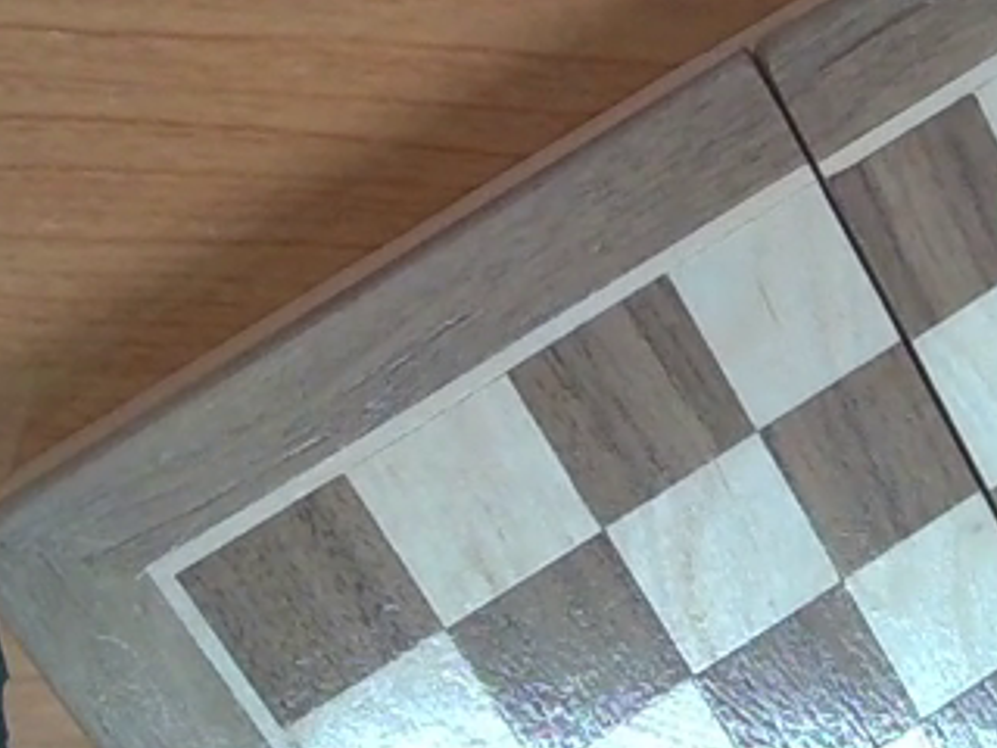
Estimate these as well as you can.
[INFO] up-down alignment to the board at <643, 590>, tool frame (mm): down 63
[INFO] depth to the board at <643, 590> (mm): 199
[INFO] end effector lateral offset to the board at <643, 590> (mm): right 13
